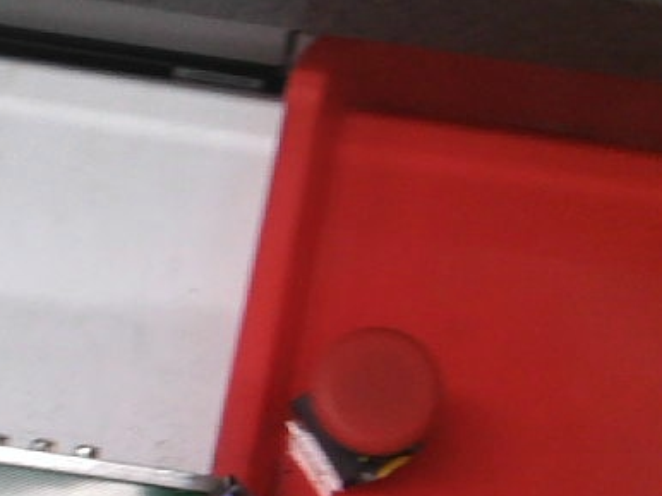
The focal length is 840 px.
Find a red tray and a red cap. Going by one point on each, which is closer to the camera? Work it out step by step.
Red tray: at (580, 280), depth ≈ 33.3 cm
Red cap: at (378, 380), depth ≈ 24.4 cm
Comparison: 24.4 < 33.3
Closer: red cap
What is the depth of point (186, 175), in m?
0.351
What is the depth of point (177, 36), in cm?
34.6
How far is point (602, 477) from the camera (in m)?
0.310
